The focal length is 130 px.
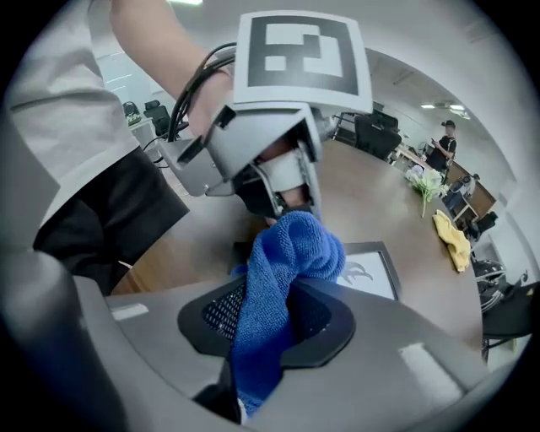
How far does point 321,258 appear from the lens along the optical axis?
0.284 ft

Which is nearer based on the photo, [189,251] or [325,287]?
[325,287]

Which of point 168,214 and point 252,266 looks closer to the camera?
point 252,266

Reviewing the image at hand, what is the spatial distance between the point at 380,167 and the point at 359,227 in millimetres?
393

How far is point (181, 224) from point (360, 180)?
38.4cm

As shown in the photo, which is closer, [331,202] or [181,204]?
[181,204]

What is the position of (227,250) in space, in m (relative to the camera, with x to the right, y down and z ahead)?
(-0.049, 0.043, 0.135)

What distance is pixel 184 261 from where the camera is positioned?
4.69 inches

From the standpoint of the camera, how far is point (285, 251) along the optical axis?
85 mm

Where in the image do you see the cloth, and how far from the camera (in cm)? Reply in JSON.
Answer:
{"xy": [283, 261], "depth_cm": 8.6}

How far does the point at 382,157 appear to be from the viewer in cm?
107.8

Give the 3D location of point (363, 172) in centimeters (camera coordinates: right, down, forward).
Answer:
(27.0, -11.4, 31.6)

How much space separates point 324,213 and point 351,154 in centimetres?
37.2

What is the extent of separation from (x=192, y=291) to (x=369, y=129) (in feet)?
5.27

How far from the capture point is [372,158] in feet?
1.42

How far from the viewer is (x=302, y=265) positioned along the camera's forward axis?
3.37 inches

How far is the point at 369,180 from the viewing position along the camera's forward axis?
0.29 m

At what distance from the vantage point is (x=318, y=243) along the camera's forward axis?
0.280 ft
